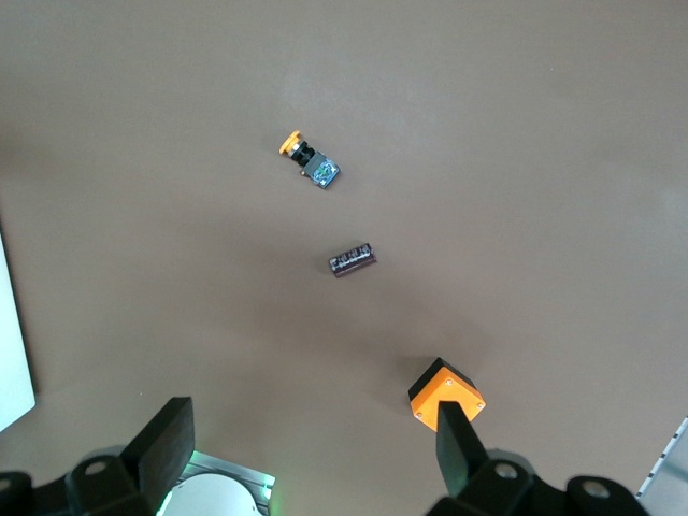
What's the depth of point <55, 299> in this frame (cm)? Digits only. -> 62
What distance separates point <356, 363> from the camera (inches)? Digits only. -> 25
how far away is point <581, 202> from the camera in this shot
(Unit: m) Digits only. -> 0.58
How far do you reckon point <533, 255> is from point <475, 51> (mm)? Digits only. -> 292
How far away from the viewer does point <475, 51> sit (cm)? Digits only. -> 54
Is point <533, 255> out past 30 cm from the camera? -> yes
